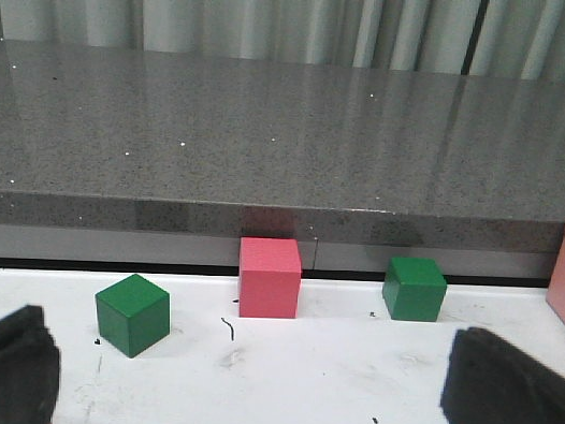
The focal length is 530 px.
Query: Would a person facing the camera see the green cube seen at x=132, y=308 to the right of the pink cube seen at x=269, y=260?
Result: yes
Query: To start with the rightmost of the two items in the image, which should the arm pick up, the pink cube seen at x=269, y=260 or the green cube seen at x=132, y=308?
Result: the pink cube
